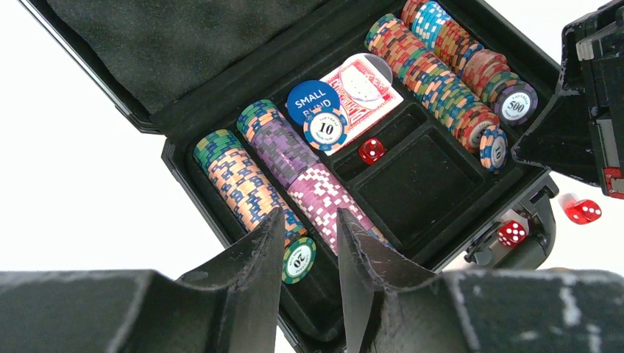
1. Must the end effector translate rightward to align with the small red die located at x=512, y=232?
yes
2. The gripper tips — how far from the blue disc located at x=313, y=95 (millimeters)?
The blue disc located at x=313, y=95 is 169 millimeters away.
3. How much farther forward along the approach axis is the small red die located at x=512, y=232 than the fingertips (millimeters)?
54 millimeters or so.
